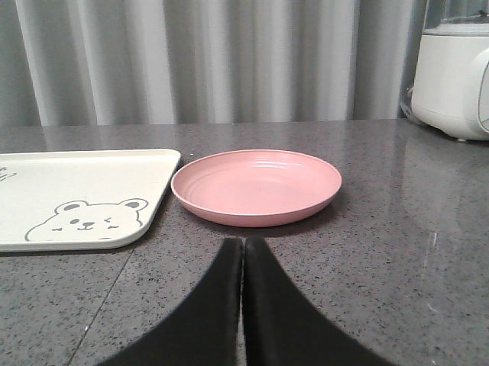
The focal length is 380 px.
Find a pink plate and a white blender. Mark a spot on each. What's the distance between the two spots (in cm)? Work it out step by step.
Pink plate: at (248, 188), depth: about 45.7 cm
White blender: at (451, 89), depth: about 59.0 cm
Difference across the image: about 34.5 cm
Depth difference = 59.0 - 45.7 = 13.3 cm
Straight-line distance = sqrt(difference across the image^2 + depth difference^2) = sqrt(34.5^2 + 13.3^2) = 37.0 cm
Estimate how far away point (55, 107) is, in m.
0.821
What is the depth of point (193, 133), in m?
0.739
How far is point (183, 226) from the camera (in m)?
0.388
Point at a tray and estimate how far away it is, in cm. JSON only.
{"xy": [66, 200], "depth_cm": 44.6}
